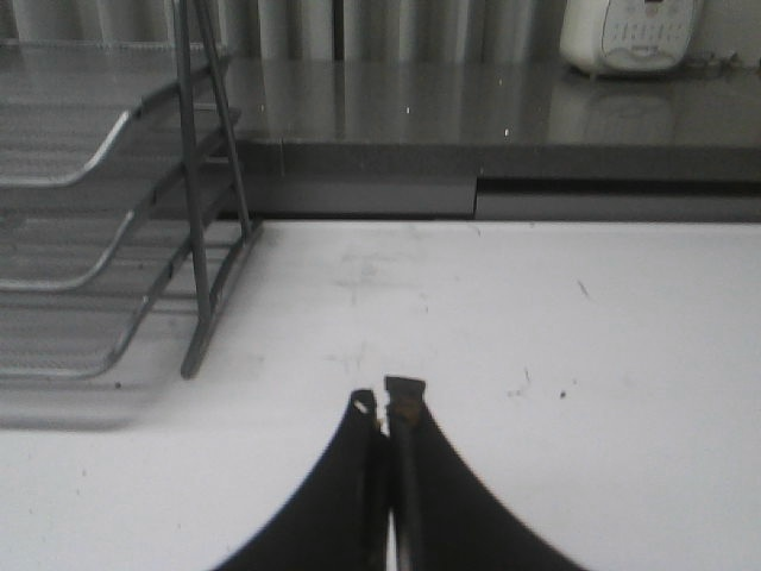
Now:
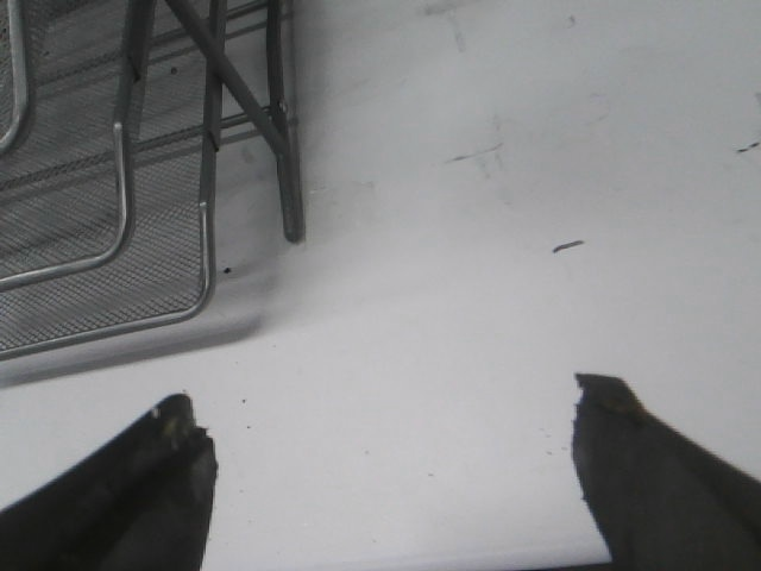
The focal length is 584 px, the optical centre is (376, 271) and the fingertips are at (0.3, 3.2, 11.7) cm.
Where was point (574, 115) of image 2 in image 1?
[414, 353]
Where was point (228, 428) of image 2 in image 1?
[59, 490]
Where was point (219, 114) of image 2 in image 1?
[171, 281]
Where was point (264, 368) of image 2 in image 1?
[115, 453]
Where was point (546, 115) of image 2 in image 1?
[396, 349]
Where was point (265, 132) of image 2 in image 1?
[202, 300]
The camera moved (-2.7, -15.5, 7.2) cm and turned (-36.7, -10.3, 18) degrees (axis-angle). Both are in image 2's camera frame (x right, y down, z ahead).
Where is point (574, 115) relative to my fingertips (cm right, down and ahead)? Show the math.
Same point in image 1: (414, 353)
Lens distortion: small
Corrected for the turn = (414, 353) rotated by (36.7, 10.3, -18) degrees = (497, -86)
Parallax in y = -86 - 115 = -201 px
Pixels from centre = -86 - 271 = -357 px
Depth = (focal length · move down - pixels from centre · move ahead) / parallax = (584 · (-15.5) - (-357) · 7.2) / (-201) = (-9052 - (-2570.4)) / (-201) = -6481.6 / (-201) = 32.2 cm
Right of the camera ≈ 10.8 cm
Down from the camera ≈ -8.5 cm
From the fingertips = (right, down, depth) - fingertips = (10.8, -8.5, 32.2) - (0.3, 3.2, 11.7) = (10.5, -11.7, 20.5) cm
Would closing now pinch that exact spot? no
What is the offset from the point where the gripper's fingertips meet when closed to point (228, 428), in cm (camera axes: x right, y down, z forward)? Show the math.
Same point in image 1: (59, 490)
Lens distortion: small
Corrected for the turn = (59, 490) rotated by (36.7, 10.3, -18) degrees = (216, 168)
Parallax in y = 168 - 428 = -260 px
Pixels from centre = 168 - 271 = -103 px
Depth = (focal length · move down - pixels from centre · move ahead) / parallax = (584 · (-15.5) - (-103) · 7.2) / (-260) = (-9052 - (-741.6)) / (-260) = -8310.4 / (-260) = 32.0 cm
Right of the camera = (x - centre x) · depth / focal length = (228 - 376) · 32.0 / 584 = -8.1 cm
Down from the camera = (y - centre y) · depth / focal length = (428 - 271) · 32.0 / 584 = 8.6 cm
From the fingertips = (right, down, depth) - fingertips = (-8.1, 8.6, 32.0) - (0.3, 3.2, 11.7) = (-8.4, 5.4, 20.3) cm
Would closing now pinch that exact spot? no
